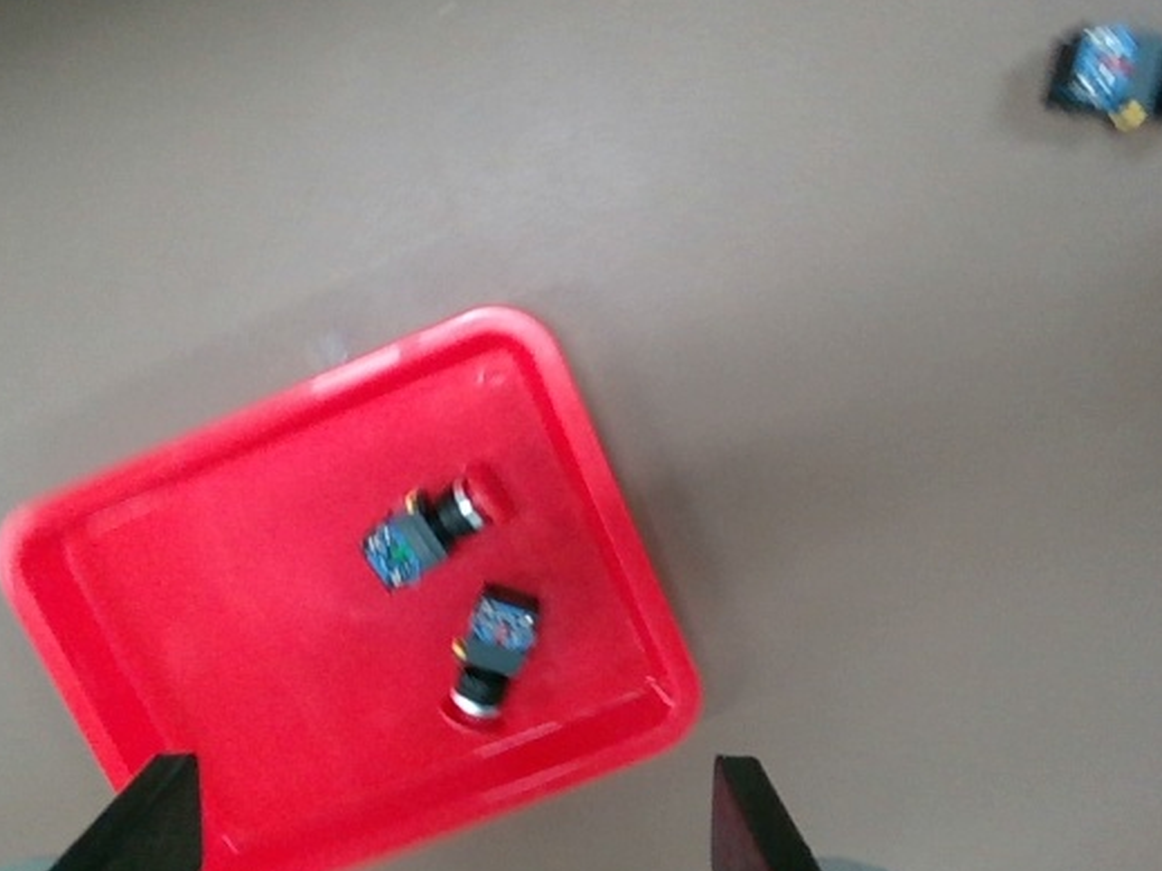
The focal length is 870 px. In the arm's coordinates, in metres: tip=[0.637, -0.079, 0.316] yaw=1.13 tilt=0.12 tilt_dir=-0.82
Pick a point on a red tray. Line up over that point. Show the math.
Red tray: at (128, 569)
Where the gripper would land: (523, 441)
Error right in the picture ≈ -0.229 m
Error up in the picture ≈ -0.073 m
Picture right, in the arm's axes = (cos(yaw), sin(yaw)) = (cos(1.13), sin(1.13)) = (0.427, 0.904)
Picture up, in the arm's axes = (-sin(yaw), cos(yaw)) = (-0.904, 0.427)
Move = error right · picture right + error up · picture up = -0.229 · (0.427, 0.904) + (-0.073) · (-0.904, 0.427) = (-0.032, -0.238) m
Goal = tip + move = (0.637, -0.079) + (-0.032, -0.238) = (0.605, -0.317) m
Length of the move = √((-0.032)² + (-0.238)²) = 0.240 m
Lined up before moving (within 0.02 m)? 0.240 ≥ 0.02, so no
